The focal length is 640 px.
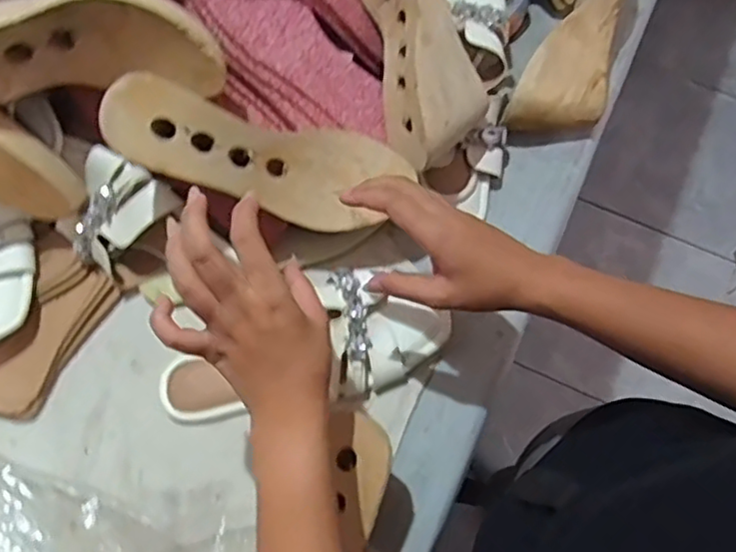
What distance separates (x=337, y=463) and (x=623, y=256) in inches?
45.14

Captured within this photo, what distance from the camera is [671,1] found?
1493mm

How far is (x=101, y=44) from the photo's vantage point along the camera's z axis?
0.475m

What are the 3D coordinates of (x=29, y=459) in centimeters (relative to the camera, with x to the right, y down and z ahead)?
(-27.2, 14.9, 52.6)

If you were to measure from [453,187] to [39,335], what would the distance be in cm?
38.3

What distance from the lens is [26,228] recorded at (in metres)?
0.574

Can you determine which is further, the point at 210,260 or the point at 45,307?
the point at 45,307

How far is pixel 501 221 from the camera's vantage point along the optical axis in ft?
1.960

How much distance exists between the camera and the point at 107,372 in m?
0.554

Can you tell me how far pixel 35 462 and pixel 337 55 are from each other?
415mm

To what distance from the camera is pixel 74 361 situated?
1.827 feet

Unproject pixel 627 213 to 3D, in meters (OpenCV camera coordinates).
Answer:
(0.582, -0.140, 1.415)

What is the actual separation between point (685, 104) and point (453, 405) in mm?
1245

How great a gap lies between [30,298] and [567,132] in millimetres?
496

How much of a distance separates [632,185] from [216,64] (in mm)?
1183

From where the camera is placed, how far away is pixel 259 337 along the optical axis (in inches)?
14.41

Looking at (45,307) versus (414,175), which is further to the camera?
(45,307)

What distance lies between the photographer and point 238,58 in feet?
1.695

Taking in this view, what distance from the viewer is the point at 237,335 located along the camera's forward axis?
0.372m

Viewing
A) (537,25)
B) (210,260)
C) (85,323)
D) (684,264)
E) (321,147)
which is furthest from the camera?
(684,264)

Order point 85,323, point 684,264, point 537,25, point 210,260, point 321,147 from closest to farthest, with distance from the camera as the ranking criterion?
point 210,260
point 321,147
point 85,323
point 537,25
point 684,264

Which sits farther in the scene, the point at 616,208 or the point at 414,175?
the point at 616,208

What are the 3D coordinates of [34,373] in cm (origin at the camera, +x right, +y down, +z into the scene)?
(-28.0, 8.3, 55.2)
